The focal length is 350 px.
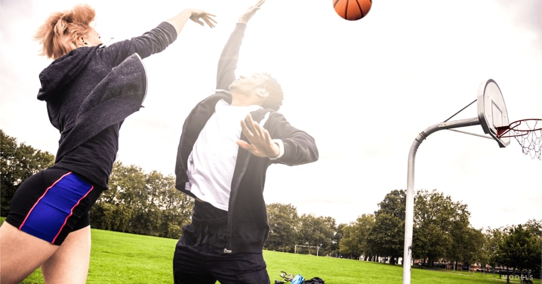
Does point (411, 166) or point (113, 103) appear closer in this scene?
point (113, 103)

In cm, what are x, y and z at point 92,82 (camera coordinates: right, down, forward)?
(-100, -33, 197)

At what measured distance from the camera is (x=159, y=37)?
2242 millimetres

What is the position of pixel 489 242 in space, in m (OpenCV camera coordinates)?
(8.97, 4.14, 14.53)

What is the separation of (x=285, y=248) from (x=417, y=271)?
1173cm

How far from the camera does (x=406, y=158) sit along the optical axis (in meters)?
5.33

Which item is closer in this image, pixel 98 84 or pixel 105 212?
pixel 98 84

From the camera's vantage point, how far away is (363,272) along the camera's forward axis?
33.3 ft

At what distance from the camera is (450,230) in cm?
1182

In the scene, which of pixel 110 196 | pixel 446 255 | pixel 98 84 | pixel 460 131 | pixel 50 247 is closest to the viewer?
pixel 50 247

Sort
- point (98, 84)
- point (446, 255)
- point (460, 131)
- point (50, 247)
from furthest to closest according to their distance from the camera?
point (446, 255)
point (460, 131)
point (98, 84)
point (50, 247)

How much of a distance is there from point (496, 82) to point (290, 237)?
2.89m

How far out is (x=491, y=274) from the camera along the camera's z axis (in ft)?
99.2

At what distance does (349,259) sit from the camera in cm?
884

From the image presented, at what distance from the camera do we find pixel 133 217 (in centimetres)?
396

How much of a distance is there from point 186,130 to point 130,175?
1214 mm

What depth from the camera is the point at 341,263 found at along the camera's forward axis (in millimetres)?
9117

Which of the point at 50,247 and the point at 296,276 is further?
the point at 296,276

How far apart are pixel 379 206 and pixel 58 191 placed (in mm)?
6729

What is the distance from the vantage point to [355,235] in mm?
7086

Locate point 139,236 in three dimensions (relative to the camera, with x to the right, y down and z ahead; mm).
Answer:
(-1641, 1177, 4430)

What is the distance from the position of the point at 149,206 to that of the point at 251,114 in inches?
74.0

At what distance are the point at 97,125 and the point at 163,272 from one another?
4.64 metres
